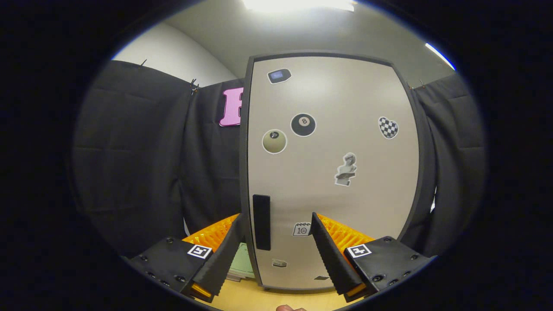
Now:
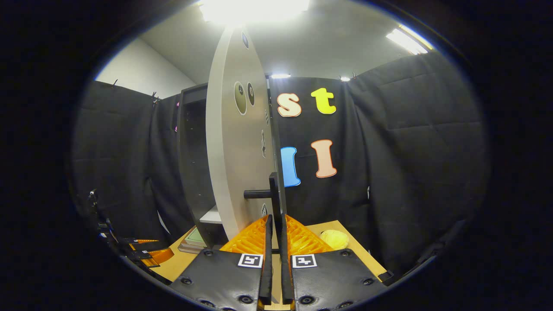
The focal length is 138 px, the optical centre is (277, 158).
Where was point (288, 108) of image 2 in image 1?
hidden
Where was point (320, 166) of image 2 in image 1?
hidden
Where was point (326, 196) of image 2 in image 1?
hidden
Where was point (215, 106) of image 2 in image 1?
moved
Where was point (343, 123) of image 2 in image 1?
hidden
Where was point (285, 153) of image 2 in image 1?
hidden
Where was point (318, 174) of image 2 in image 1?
hidden
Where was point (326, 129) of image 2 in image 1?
hidden
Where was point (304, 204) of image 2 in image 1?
hidden
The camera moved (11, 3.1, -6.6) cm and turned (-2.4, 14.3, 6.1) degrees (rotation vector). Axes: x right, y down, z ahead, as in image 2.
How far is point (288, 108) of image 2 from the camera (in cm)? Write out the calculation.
Same point in image 1: hidden, so can't triangulate
Depth by eye ~ 94.3 cm
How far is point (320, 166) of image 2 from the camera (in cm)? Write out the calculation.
Same point in image 1: hidden, so can't triangulate
Depth by eye ~ 92.7 cm
